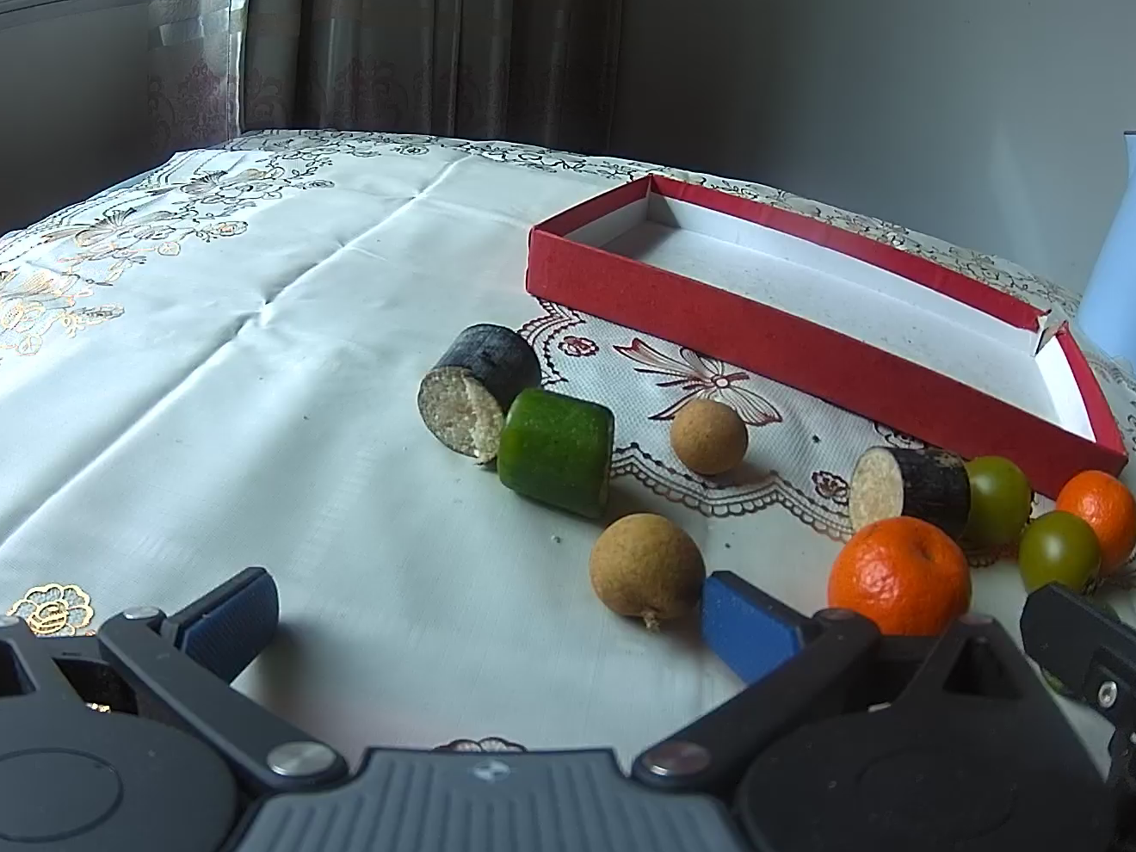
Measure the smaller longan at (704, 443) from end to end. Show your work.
Real size ≈ 2.5 cm
Edge pixels: (692, 470), (724, 404)
Size in pixels = √((724 − 692)² + (470 − 404)²) = 73 px
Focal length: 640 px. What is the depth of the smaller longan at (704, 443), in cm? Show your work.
Distance = focal length × real size / size in pixels = 640 × 2.5 / 73 = 21.9 cm
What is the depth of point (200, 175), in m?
0.510
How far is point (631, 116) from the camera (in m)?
1.230
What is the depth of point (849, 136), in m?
0.957
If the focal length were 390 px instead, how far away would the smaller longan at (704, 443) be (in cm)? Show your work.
Distance = focal length × real size / size in pixels = 390 × 2.5 / 73 = 13.4 cm
